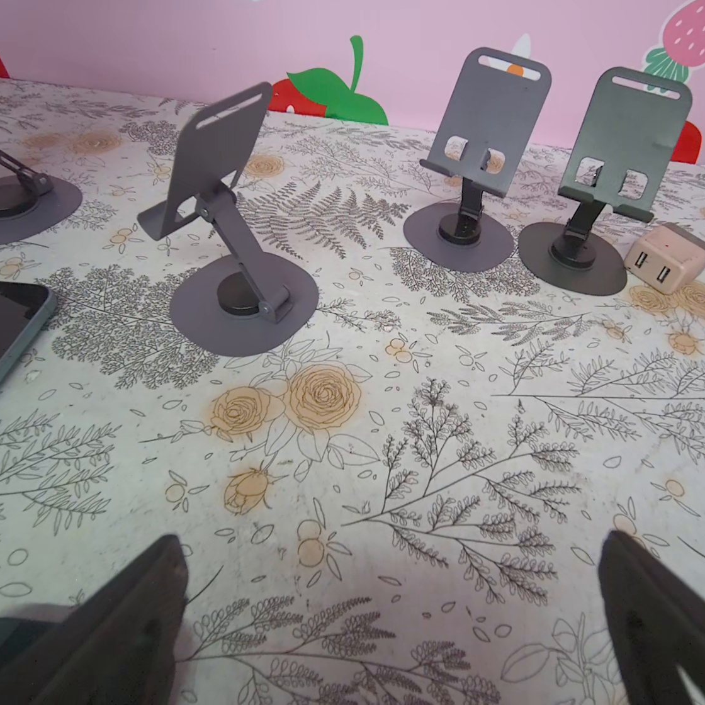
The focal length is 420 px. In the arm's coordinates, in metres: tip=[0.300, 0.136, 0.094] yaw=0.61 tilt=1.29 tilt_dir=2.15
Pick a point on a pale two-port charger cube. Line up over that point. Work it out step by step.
Pale two-port charger cube: pixel (670, 257)
Where the gripper would land: (368, 652)
Offset right in the image ≈ 0.205 m
Offset up in the image ≈ 0.207 m
Image right, in the arm's axes = (cos(yaw), sin(yaw)) = (cos(0.61), sin(0.61)) = (0.820, 0.573)
Image up, in the arm's axes = (-sin(yaw), cos(yaw)) = (-0.573, 0.820)
Move = offset right × image right + offset up × image up = 0.205 × (0.820, 0.573) + 0.207 × (-0.573, 0.820) = (0.049, 0.287) m
New position = tip + move = (0.300, 0.136) + (0.049, 0.287) = (0.349, 0.423) m
Distance to move = √(0.049² + 0.287²) = 0.291 m
Already lined up (within 0.02 m)? 0.291 ≥ 0.02, so no
